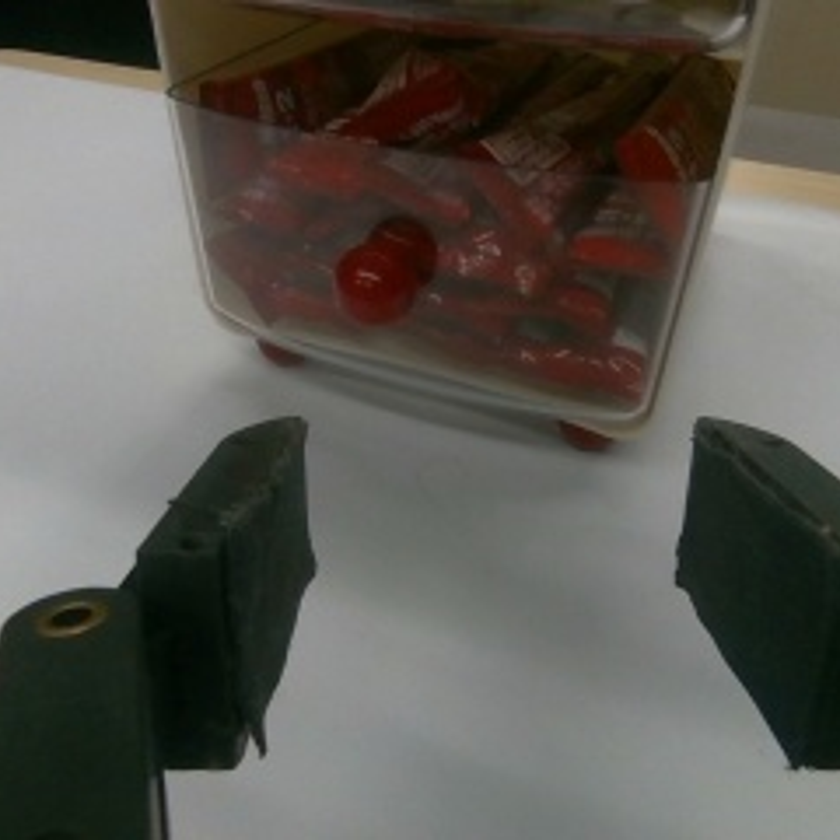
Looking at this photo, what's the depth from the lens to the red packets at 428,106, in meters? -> ~0.171m
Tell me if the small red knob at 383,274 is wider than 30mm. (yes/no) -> No
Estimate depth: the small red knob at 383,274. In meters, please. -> ~0.156m
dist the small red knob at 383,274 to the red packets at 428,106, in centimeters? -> ~4.4cm
